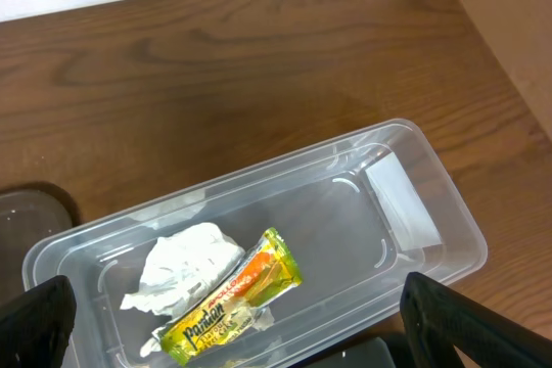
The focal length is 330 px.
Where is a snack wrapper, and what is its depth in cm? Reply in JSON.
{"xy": [265, 276], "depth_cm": 28.1}
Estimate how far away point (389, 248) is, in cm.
34.3
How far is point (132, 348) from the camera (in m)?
0.288
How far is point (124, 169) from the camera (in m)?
0.342
